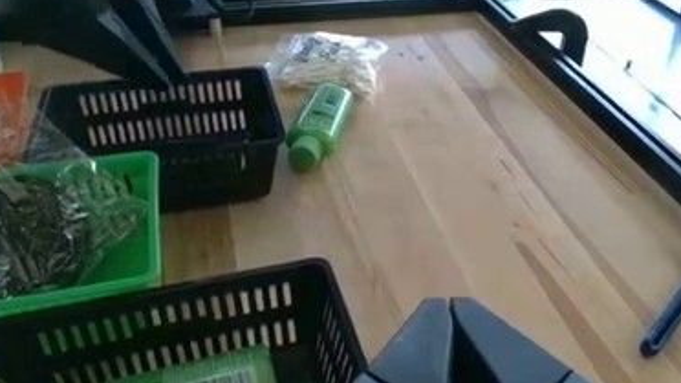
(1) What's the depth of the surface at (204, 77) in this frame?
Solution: Approximately 0.46 m.
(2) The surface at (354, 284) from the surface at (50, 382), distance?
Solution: Approximately 0.16 m.
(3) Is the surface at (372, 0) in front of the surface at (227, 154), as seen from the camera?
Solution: No.
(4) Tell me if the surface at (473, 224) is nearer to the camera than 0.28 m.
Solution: No.
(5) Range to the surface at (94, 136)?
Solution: Approximately 0.46 m.
